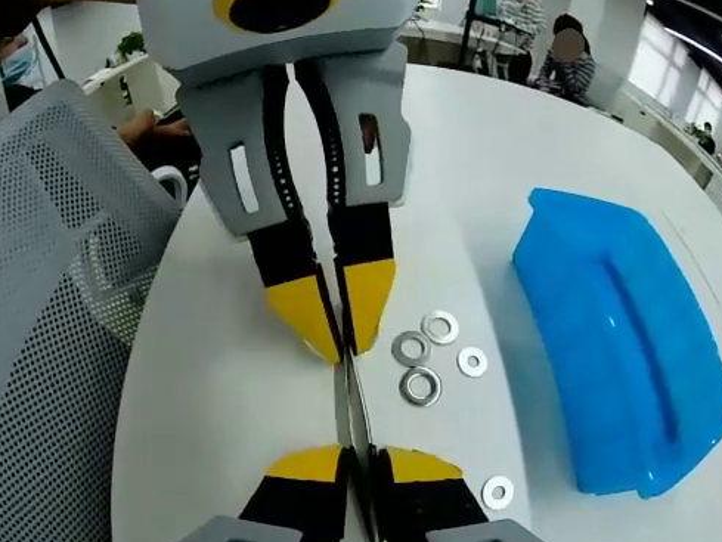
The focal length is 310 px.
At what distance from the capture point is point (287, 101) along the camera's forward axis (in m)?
0.356

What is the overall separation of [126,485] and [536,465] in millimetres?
195

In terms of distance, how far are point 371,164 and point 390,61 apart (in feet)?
0.134

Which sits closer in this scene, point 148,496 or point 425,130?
point 148,496

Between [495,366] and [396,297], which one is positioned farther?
[396,297]

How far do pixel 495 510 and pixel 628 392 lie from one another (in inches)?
2.93

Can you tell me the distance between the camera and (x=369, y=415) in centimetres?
12.3

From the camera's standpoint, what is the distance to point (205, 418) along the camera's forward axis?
0.117 metres

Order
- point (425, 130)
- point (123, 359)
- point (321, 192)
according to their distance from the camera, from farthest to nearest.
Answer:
point (425, 130), point (321, 192), point (123, 359)

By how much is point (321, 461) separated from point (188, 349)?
95mm

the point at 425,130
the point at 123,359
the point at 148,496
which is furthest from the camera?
the point at 425,130

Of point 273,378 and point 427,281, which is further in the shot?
point 427,281

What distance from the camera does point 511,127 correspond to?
34.8 centimetres

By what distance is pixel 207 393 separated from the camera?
125mm

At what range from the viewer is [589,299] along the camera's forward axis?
0.111 metres

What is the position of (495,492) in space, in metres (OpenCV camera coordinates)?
(0.059, 0.094, 0.100)

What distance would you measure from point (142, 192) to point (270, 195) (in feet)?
0.508

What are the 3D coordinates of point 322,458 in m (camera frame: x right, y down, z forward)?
(-0.013, 0.060, 0.087)

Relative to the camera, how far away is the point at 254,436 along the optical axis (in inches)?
4.49

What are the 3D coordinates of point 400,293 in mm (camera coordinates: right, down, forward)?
(21, 12, 166)

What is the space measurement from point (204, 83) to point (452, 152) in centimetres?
24.2

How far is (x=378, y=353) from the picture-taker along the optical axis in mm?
143

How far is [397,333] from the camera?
151 mm
